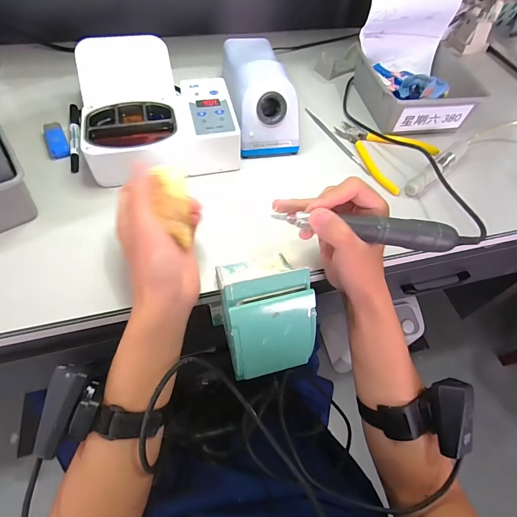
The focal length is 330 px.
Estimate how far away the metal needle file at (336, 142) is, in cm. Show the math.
Edges: (305, 108), (368, 173)
True size ≈ 13.8 cm
Apparent size = √((368 − 305)² + (173 − 108)²) = 91 px
Distance from the camera = focal length × true size ÷ apparent size = 330 × 13.8 ÷ 91 = 50.0 cm
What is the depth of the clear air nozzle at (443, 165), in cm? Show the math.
Edges: (406, 196), (469, 139)
True size ≈ 11.9 cm
Apparent size = √((469 − 406)² + (196 − 139)²) = 85 px
Distance from the camera = focal length × true size ÷ apparent size = 330 × 11.9 ÷ 85 = 46.2 cm
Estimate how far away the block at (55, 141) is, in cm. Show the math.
Edges: (50, 123), (61, 159)
True size ≈ 5.1 cm
Apparent size = √((61 − 50)² + (159 − 123)²) = 38 px
Distance from the camera = focal length × true size ÷ apparent size = 330 × 5.1 ÷ 38 = 44.3 cm
